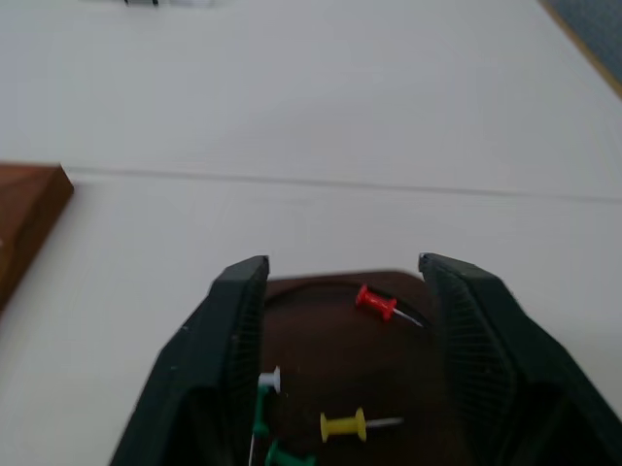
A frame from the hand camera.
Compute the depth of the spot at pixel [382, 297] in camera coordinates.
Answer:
Around 14.9 cm.
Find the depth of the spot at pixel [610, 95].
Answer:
Around 27.5 cm.
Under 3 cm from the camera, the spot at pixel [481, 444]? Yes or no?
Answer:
No.
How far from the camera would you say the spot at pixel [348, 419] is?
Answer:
Around 12.0 cm.
